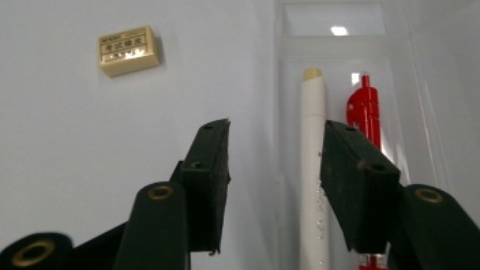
1. Would the small beige eraser at pixel (127, 48) make it through a 6 centimetres-wide passage?
(A) Yes (B) No
(A)
2. Can u tell how long the small beige eraser at pixel (127, 48) is
(A) 5.5 centimetres (B) 1.3 centimetres (C) 2.1 centimetres (D) 3.4 centimetres
(D)
3. Where along the depth axis is the white marker, counting from the camera?
(A) 5.8 centimetres (B) 13.6 centimetres (C) 20.9 centimetres (D) 8.9 centimetres
(B)
4. Compute the norm of the vector from the white marker at pixel (314, 261) to the small beige eraser at pixel (127, 48).
(A) 15.1 centimetres (B) 7.4 centimetres
(A)
5. Along the viewing direction, how far away is the red pen at pixel (362, 102)?
(A) 8.0 centimetres (B) 4.2 centimetres (C) 15.3 centimetres
(C)
